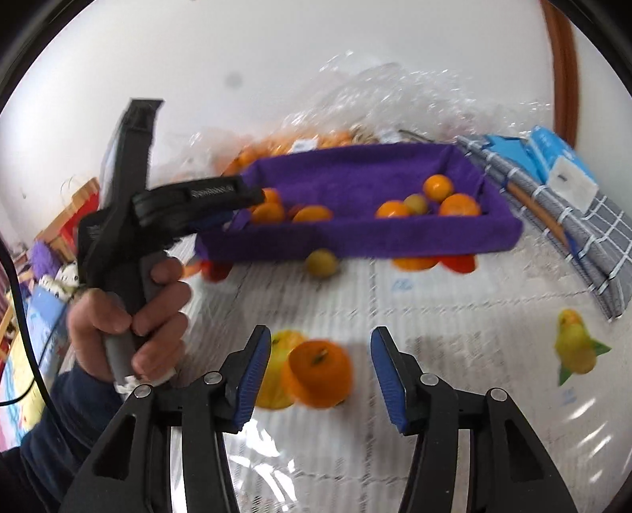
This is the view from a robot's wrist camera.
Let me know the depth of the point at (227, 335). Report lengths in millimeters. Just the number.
188
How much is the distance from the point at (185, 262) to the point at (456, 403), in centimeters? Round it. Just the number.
31
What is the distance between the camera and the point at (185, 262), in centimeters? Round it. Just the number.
28
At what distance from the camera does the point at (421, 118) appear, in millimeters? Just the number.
386
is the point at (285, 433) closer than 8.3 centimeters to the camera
no
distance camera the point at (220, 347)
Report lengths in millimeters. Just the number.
181
